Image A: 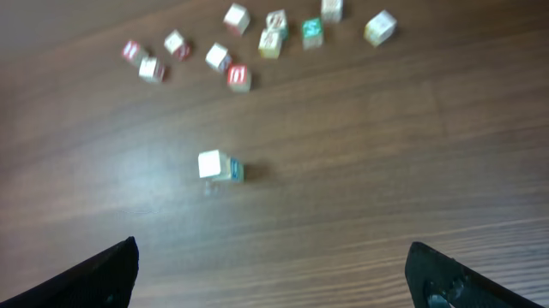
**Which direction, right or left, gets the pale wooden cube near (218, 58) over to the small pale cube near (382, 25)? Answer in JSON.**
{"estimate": "right"}

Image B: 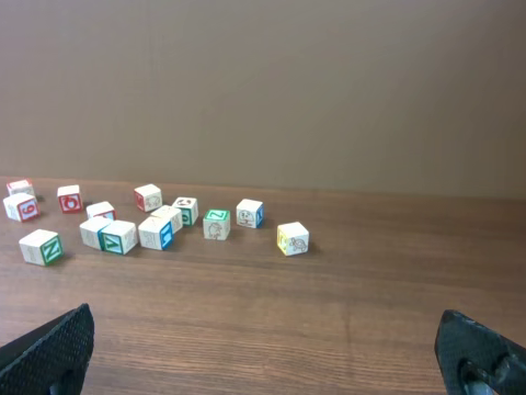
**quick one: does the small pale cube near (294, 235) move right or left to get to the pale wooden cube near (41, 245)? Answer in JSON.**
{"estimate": "left"}

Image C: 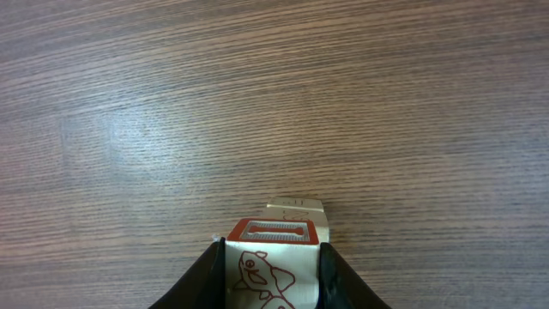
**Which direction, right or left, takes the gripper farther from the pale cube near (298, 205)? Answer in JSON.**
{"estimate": "left"}

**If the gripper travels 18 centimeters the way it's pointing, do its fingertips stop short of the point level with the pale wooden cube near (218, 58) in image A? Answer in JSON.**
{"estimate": true}

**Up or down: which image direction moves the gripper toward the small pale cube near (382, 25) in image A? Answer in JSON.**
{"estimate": "up"}

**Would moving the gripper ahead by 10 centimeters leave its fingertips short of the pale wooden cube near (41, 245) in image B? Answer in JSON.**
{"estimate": true}

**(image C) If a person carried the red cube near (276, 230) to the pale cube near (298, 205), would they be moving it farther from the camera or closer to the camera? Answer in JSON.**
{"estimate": "farther"}

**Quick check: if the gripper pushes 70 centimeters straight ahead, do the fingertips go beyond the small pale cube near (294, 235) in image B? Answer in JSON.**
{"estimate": true}

